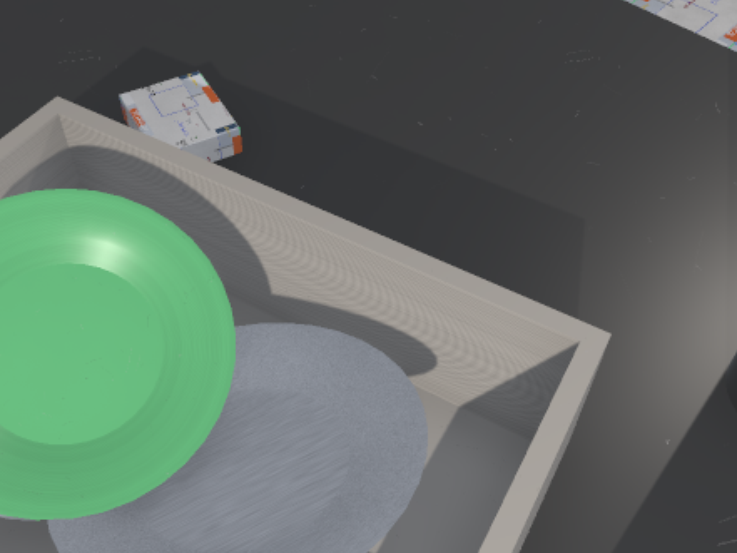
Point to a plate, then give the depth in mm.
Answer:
(266,483), 464 mm

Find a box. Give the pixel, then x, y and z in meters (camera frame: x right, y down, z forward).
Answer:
(184, 117), at (-0.155, -0.134, 0.725)

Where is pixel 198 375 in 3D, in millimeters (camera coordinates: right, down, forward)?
(-95, 55, 489)

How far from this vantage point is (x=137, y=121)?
721 mm

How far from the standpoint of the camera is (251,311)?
24.72 inches

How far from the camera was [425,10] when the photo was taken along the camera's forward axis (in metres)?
0.888

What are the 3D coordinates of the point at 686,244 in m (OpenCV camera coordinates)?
(0.253, -0.025, 0.686)

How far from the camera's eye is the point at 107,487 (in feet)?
1.496

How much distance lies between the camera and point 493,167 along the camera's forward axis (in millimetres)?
737

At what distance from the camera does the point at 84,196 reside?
0.493 m

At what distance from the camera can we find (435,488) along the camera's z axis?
54.3 centimetres

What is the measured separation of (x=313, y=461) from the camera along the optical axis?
473mm
